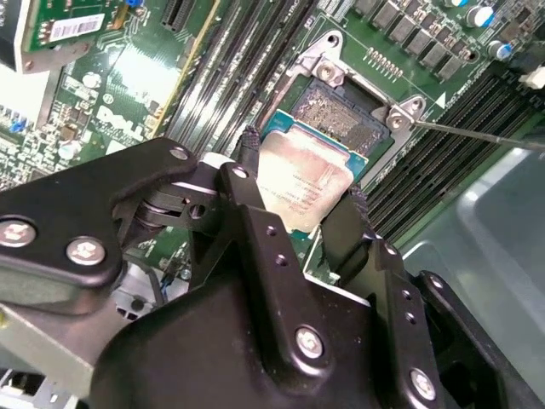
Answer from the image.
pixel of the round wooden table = Not in frame.
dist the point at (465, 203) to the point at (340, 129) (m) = 0.092
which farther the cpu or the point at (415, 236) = point at (415, 236)
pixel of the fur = Not in frame.
